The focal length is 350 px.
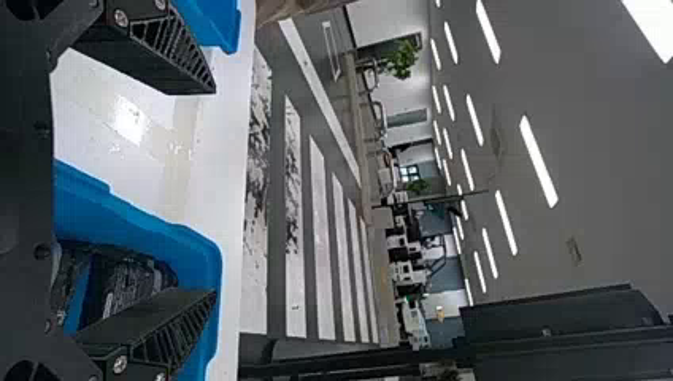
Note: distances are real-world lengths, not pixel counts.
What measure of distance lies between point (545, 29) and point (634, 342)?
3473 millimetres

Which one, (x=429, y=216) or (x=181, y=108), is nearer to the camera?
(x=181, y=108)

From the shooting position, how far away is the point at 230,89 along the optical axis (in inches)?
26.56

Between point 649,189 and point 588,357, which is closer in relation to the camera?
point 588,357

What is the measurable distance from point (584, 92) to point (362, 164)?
4801 millimetres

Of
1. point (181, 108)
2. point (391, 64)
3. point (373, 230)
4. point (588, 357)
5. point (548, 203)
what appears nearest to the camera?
point (181, 108)

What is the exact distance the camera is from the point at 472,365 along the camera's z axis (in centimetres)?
138.8

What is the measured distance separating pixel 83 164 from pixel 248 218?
1944mm

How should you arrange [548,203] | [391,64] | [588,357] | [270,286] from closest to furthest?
[588,357], [270,286], [548,203], [391,64]

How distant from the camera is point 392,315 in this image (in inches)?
280.37

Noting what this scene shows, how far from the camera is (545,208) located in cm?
454.2

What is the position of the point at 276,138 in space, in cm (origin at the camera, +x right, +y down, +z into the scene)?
(-56.8, -43.8, 301.7)

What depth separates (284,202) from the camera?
291.9 centimetres

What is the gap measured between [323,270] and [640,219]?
9.080 feet

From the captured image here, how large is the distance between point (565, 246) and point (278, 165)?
3548 millimetres

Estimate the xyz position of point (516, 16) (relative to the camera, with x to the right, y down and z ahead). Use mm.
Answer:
(2238, -2210, 4379)

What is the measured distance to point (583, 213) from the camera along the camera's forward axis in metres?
3.557

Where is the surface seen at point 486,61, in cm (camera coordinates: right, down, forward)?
(255.8, -226.4, 606.6)

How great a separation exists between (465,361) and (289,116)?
2.731m

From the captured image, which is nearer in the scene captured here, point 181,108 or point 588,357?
point 181,108

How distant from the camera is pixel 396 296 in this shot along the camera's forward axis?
30.947ft

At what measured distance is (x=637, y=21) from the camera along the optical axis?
2.266 metres

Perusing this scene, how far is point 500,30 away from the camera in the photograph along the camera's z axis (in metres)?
5.060
